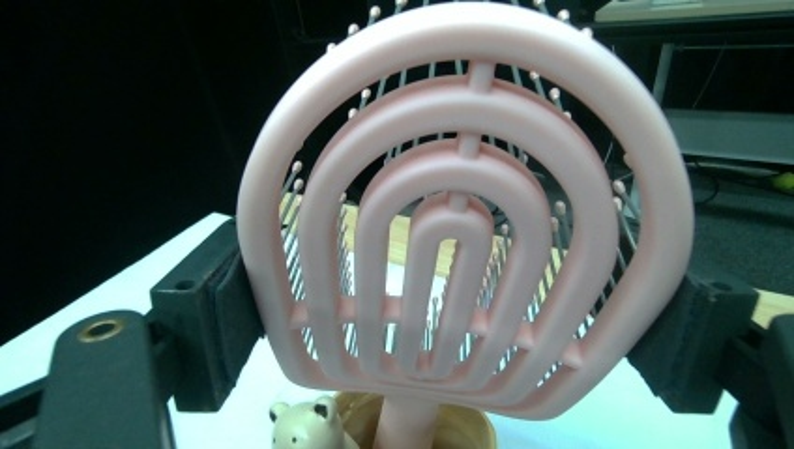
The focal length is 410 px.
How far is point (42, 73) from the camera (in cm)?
85.7
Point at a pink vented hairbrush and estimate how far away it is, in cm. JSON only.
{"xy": [437, 126], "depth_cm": 6.5}
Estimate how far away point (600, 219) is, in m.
0.068
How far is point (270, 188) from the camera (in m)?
0.073
